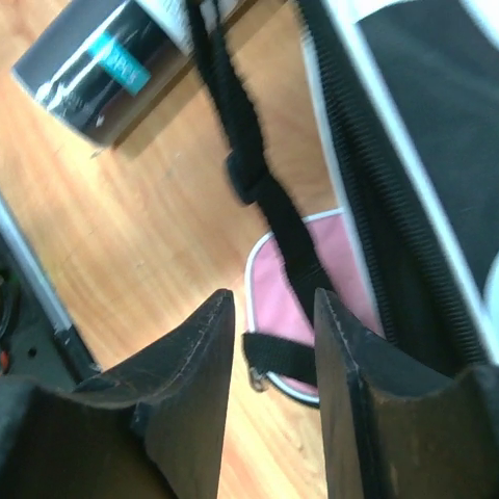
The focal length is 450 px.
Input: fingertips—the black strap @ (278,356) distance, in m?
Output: It's 0.089 m.
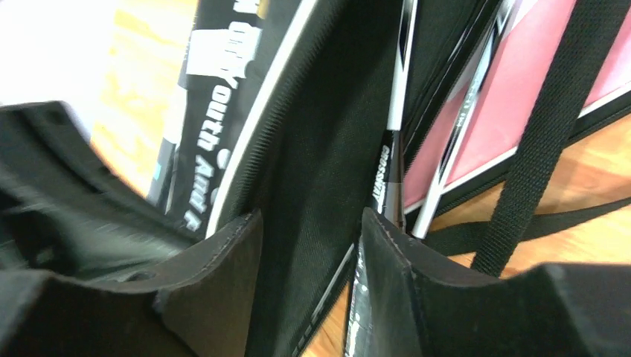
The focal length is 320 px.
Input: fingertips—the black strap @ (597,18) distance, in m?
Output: It's 0.158 m.
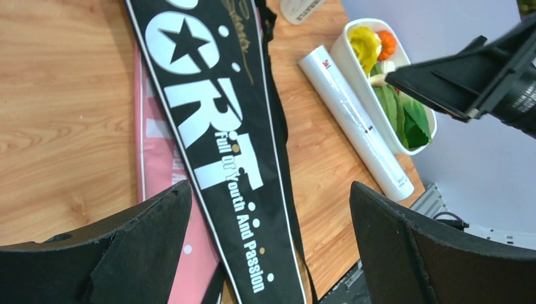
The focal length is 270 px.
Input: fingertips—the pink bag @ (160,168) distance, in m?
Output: It's 0.248 m.
